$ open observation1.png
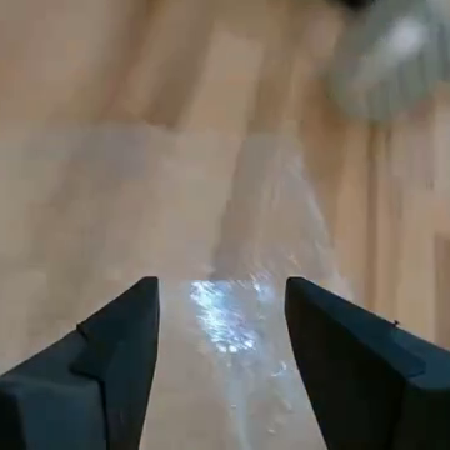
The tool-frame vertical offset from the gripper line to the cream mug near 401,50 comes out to 8 cm up.
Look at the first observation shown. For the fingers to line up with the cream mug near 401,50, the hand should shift 14 cm right.
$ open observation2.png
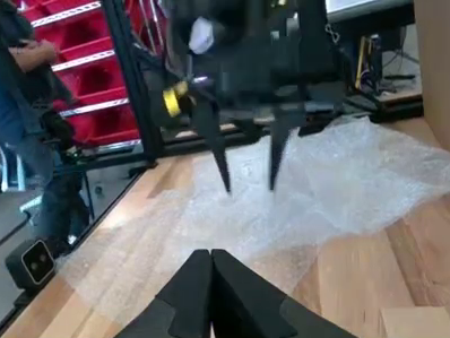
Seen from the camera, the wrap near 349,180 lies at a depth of 48 cm.
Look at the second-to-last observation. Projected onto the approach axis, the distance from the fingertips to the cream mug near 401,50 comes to 23 cm.
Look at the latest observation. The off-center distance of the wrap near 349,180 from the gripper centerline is 21 cm right.
